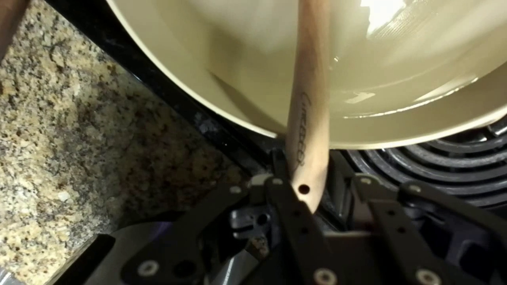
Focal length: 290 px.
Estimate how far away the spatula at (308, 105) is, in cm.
14.9
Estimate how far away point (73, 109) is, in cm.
31.2
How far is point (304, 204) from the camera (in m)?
0.105
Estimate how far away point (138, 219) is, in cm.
35.4
